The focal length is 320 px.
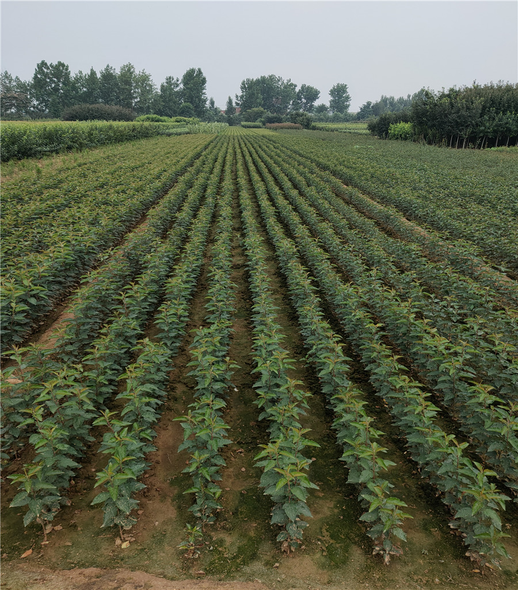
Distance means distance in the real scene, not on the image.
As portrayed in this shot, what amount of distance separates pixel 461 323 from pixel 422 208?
8.47 metres

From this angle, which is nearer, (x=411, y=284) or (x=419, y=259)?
(x=411, y=284)

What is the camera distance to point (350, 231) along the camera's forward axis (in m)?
11.1

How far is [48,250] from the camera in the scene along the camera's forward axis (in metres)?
7.48

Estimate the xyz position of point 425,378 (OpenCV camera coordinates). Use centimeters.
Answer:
(281, 140, 536)

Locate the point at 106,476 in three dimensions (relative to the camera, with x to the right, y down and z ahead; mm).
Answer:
(-1479, 1757, 3078)

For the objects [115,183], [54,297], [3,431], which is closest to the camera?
[3,431]

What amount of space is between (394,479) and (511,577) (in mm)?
1228

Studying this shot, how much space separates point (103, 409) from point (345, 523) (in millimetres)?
3477

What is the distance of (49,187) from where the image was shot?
14.9m

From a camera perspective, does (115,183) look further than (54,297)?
Yes

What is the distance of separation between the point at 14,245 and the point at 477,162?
3004 centimetres

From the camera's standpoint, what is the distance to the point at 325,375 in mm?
4910

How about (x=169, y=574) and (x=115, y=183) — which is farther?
(x=115, y=183)

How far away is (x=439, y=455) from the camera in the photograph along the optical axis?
133 inches

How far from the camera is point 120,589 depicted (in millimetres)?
2764

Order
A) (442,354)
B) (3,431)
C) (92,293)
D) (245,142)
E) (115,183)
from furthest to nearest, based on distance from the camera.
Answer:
1. (245,142)
2. (115,183)
3. (92,293)
4. (442,354)
5. (3,431)

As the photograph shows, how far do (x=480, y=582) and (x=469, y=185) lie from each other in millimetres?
18603

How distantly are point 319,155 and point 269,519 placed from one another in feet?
92.3

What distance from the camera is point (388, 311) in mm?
6176

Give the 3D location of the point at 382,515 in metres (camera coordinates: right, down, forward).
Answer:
(1.16, 2.07, 2.98)

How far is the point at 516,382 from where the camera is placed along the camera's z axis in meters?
4.49

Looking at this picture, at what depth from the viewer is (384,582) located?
287 centimetres
